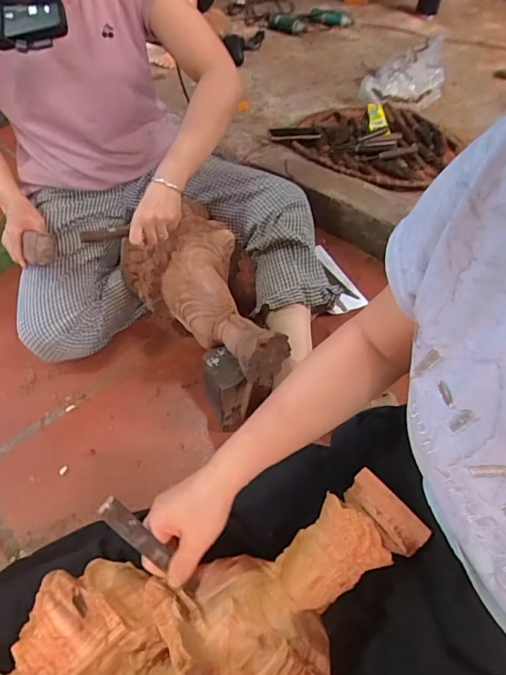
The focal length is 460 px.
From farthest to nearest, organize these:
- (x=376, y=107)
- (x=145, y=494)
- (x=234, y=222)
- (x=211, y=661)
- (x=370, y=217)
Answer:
(x=376, y=107), (x=370, y=217), (x=234, y=222), (x=145, y=494), (x=211, y=661)

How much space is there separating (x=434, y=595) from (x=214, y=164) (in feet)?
2.82

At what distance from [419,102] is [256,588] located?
161.6 cm

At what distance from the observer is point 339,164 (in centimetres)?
123.4

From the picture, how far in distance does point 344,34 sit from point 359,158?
1.18m

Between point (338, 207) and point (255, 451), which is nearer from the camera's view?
point (255, 451)

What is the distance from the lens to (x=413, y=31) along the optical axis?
211.2 cm

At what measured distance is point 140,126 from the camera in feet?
3.15

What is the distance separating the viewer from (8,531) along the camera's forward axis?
0.72 m

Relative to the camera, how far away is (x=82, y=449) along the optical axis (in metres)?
0.80

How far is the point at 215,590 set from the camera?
0.47m

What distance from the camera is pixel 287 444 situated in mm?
464

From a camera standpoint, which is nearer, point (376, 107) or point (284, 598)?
point (284, 598)

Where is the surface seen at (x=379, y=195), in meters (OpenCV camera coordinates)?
(0.315, -0.353, 1.154)

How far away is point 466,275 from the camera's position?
0.925 feet

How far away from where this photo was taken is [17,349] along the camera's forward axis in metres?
0.93

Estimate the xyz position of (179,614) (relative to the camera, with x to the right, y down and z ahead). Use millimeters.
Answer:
(-71, 264, 442)

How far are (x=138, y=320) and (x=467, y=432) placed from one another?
0.79m

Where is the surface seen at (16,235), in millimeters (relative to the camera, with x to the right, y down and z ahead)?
(-408, -176, 800)

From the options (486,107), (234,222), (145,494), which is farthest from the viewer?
(486,107)

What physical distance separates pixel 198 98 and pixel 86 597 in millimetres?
736

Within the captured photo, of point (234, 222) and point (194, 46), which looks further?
point (194, 46)

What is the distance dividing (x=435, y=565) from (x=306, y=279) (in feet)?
1.76
